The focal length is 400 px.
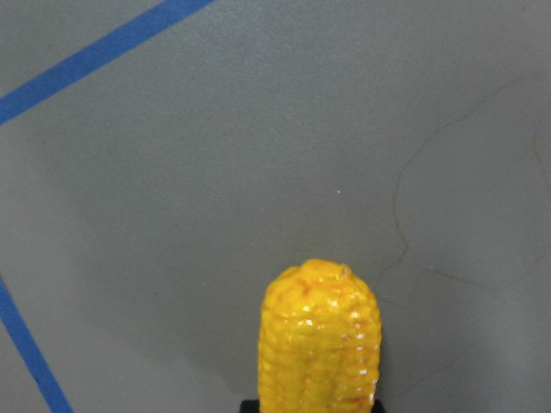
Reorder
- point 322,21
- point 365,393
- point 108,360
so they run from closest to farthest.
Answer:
point 365,393
point 322,21
point 108,360

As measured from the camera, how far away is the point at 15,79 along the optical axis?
6.77 inches

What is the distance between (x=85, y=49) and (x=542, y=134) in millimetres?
191

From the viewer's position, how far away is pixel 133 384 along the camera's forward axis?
0.181 meters

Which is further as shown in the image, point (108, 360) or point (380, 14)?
point (108, 360)

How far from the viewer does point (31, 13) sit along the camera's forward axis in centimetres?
16.9

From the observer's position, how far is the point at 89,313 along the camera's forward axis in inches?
7.06

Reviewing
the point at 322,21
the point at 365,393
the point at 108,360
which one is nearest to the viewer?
the point at 365,393

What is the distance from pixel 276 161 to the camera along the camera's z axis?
166 millimetres

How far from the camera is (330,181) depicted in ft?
0.542

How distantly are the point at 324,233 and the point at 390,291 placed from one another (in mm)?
37

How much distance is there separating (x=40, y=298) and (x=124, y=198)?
0.062 metres

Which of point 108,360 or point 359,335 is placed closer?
point 359,335

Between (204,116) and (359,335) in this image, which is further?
(204,116)

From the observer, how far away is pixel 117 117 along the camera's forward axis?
0.557 feet

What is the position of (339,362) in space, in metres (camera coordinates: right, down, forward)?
(0.022, 0.055, 0.137)

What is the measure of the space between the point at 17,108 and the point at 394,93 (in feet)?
0.530

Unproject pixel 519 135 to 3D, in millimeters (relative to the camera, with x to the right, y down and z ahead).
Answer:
(97, -28, 158)

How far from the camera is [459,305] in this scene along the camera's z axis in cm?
16.5

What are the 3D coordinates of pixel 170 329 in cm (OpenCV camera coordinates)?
(-4.7, 5.5, 17.7)

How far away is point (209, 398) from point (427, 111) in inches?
6.12

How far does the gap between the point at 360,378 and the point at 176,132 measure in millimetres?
120

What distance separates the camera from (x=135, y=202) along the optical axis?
0.567ft
